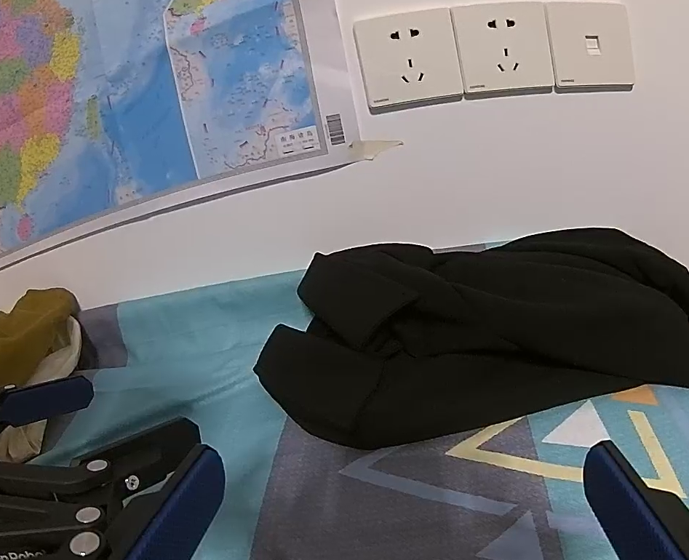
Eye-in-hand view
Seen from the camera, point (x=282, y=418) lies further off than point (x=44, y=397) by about 12.7 centimeters.
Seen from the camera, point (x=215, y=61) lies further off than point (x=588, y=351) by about 13.1 centimeters.
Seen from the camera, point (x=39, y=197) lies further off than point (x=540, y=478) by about 25.5 centimeters.
